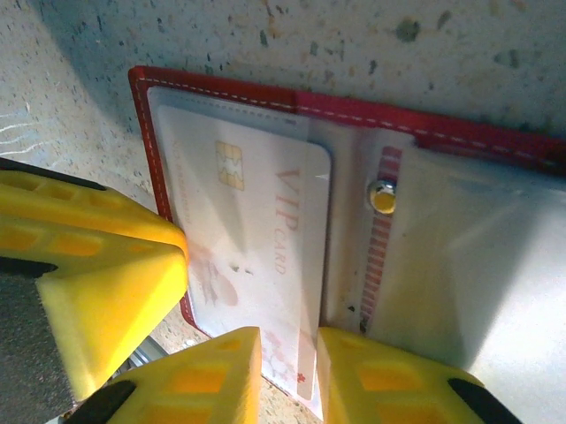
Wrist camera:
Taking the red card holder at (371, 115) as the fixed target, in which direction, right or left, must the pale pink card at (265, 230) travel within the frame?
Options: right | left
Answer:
right
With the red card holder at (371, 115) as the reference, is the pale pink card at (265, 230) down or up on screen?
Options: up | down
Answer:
down
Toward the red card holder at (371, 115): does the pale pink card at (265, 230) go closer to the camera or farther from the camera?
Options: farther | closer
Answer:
closer
